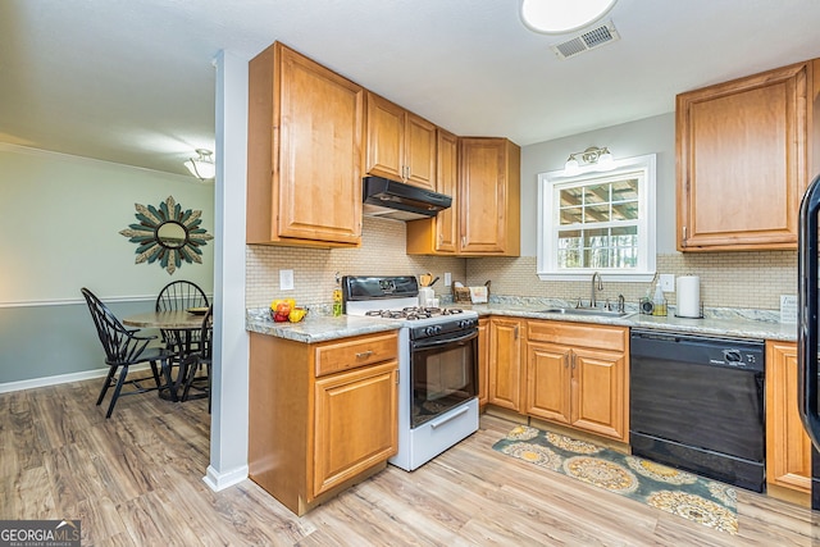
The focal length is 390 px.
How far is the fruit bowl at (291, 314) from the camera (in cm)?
215.8
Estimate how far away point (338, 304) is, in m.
2.607
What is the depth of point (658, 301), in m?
2.682
